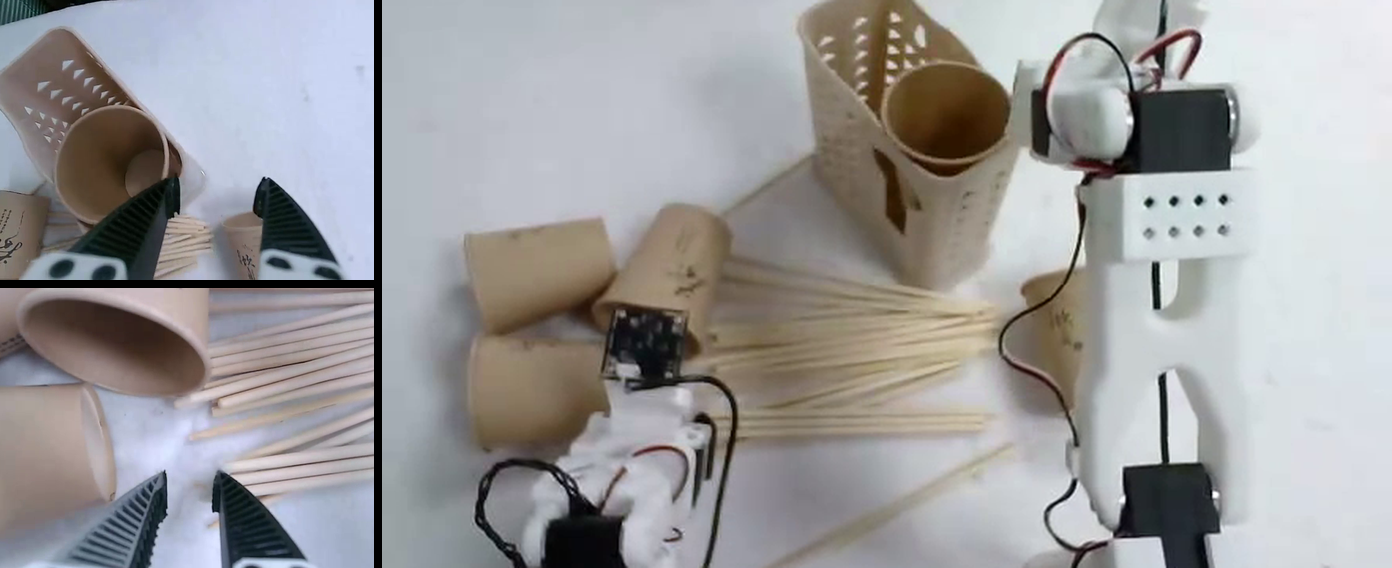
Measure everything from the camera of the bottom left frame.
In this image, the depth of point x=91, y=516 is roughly 134 mm.
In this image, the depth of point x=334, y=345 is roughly 141 mm.
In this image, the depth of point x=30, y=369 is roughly 150 mm.
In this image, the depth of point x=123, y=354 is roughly 144 mm.
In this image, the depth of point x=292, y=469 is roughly 131 mm.
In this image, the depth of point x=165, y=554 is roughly 129 mm.
